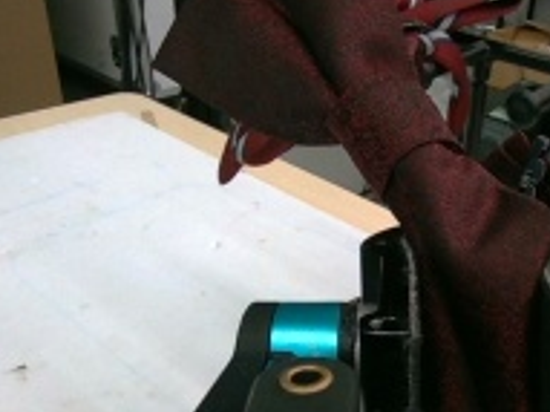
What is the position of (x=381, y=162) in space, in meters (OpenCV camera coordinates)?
(0.017, -0.007, 0.098)

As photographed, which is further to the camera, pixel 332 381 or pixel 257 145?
pixel 257 145

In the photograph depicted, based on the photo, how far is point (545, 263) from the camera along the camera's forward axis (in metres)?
0.087

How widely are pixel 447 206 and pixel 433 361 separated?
0.91 inches

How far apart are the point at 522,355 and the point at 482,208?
2.3 cm

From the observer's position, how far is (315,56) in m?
0.109

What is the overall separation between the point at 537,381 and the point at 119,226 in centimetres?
44.0

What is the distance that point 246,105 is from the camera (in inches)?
4.80

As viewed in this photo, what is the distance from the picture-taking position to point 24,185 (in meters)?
0.555

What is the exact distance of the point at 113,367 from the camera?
36.0cm

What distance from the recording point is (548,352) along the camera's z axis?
0.080 meters

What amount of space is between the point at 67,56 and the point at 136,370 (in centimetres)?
232.1

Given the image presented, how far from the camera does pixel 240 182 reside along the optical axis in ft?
1.826

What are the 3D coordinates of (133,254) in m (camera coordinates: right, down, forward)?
(-0.095, 0.035, 0.462)

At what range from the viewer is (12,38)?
194.1cm

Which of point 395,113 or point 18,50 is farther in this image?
point 18,50

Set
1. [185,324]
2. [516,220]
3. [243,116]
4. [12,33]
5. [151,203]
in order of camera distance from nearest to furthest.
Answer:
[516,220], [243,116], [185,324], [151,203], [12,33]

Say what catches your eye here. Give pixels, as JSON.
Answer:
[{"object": "dark red bow tie", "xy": [467, 269]}]
